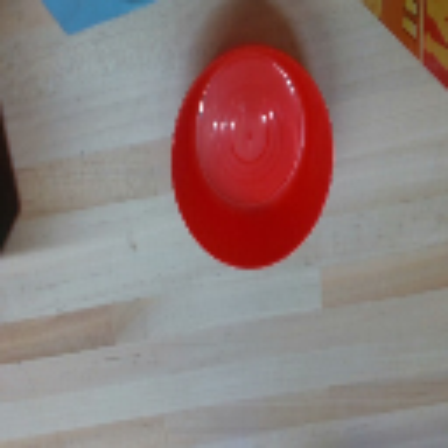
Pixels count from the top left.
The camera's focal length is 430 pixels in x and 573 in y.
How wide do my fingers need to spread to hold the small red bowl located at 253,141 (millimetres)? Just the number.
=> 119
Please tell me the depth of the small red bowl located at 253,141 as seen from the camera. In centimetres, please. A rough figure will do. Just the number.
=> 35
